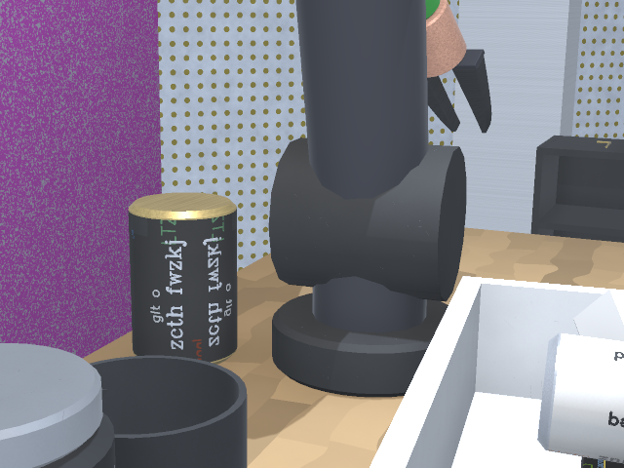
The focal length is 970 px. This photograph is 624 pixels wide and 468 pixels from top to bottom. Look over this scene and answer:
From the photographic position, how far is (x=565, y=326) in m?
0.60

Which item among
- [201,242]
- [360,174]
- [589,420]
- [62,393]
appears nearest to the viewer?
[62,393]

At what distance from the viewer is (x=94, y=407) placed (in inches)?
11.84

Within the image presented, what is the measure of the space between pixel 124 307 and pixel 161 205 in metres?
0.56

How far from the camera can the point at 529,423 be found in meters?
0.57

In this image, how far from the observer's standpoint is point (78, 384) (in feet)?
1.00

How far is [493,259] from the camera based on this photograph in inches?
37.62

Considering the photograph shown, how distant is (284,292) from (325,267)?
215 millimetres

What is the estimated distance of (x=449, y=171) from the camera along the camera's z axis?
609 millimetres

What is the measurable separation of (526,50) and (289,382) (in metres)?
2.36

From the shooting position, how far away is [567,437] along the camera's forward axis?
16.49 inches

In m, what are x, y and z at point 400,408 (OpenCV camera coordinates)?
(0.038, 0.074, 0.415)

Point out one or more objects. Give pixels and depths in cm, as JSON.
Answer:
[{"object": "can", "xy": [183, 276], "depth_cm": 63.8}]

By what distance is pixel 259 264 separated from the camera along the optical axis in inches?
36.43

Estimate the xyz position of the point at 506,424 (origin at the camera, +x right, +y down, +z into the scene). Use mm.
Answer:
(114, 112, 573)

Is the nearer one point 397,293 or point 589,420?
point 589,420

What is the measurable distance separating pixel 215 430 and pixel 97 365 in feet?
0.27

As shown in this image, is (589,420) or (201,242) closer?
(589,420)
